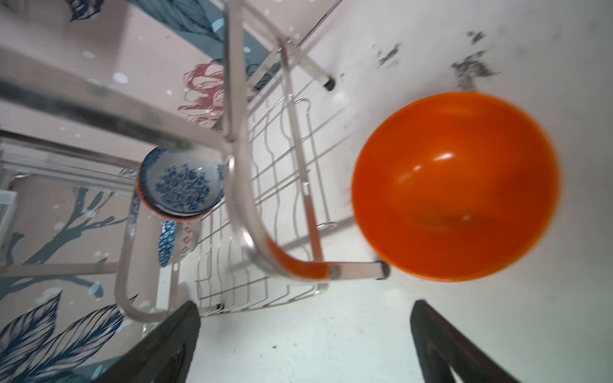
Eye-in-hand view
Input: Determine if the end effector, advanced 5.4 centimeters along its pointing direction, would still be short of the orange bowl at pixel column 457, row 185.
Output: Yes
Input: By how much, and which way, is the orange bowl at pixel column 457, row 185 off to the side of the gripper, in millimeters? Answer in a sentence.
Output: Measured left/right from the fingertips, the orange bowl at pixel column 457, row 185 sits 117 millimeters right.
